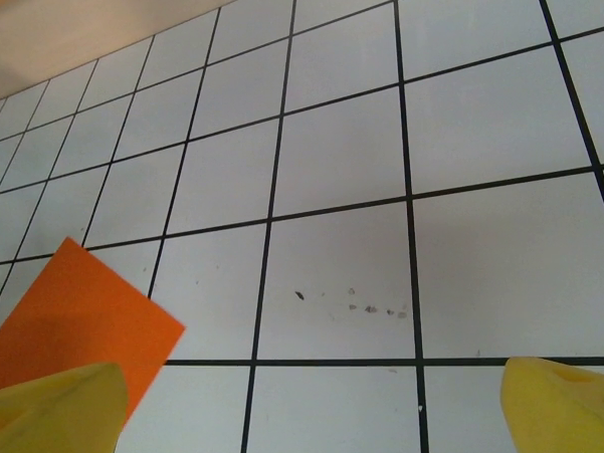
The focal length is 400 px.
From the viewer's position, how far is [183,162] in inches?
14.28

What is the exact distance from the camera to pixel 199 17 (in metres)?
0.47

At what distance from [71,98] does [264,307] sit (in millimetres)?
439

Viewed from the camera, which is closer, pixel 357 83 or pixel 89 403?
pixel 89 403

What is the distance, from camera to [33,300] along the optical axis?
361mm

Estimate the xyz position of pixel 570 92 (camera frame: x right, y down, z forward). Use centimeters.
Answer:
(16.1, -8.0, 23.8)

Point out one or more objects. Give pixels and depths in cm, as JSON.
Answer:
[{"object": "sheet", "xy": [76, 311], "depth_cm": 33.0}]

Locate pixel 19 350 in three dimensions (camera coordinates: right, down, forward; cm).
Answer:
(-24.5, 10.7, 33.9)

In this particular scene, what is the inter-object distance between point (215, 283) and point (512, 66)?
0.25m

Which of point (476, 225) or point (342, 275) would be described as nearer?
point (476, 225)

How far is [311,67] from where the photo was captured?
1.133ft

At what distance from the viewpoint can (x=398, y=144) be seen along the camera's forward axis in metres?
0.27

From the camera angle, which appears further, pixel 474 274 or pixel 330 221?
pixel 330 221

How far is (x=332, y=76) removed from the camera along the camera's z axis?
1.080 ft

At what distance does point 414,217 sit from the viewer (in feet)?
0.80

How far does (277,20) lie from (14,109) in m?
0.44

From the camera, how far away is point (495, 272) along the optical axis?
0.21 m

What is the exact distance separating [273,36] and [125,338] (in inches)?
11.99
